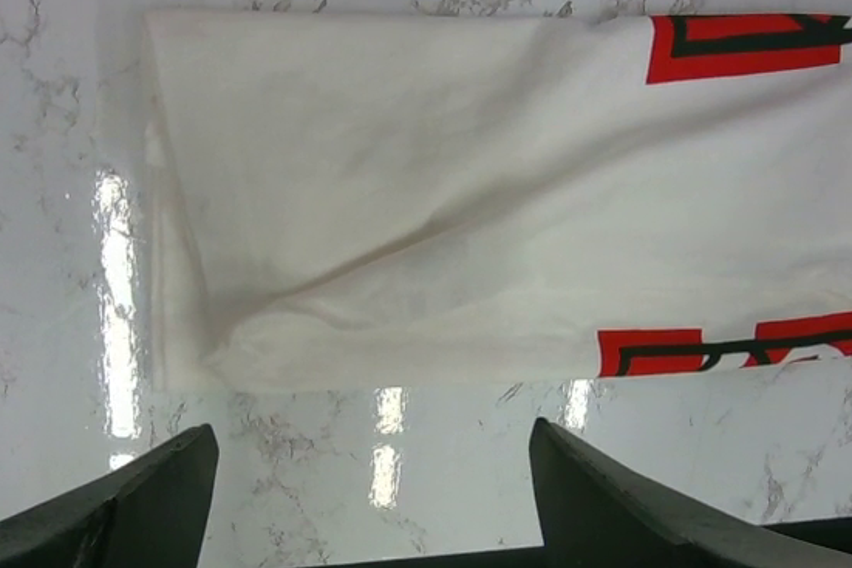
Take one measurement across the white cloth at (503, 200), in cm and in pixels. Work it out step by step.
Physical size ≈ 17.2 cm
Opposite edges: (503, 19), (503, 379)
Size in the image = 379 - 19 = 360 px
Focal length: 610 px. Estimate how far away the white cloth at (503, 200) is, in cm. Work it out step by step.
Depth = focal length · physical size / size in the image = 610 · 17.2 / 360 = 29.1 cm
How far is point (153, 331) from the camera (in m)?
0.273
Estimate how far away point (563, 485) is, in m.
0.122
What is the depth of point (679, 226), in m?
0.325
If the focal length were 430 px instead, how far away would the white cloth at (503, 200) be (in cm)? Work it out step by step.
Depth = focal length · physical size / size in the image = 430 · 17.2 / 360 = 20.5 cm
